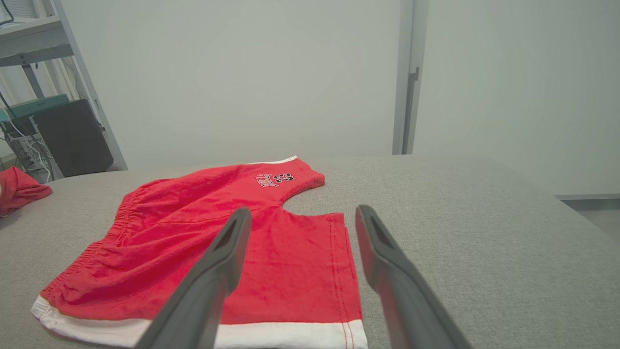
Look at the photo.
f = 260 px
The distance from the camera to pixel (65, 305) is 0.211 m.
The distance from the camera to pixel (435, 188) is 0.385 m.
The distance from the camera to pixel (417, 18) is 0.679 m.
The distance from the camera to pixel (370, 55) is 0.722 m.
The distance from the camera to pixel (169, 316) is 0.058 m.
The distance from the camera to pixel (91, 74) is 0.799 m.
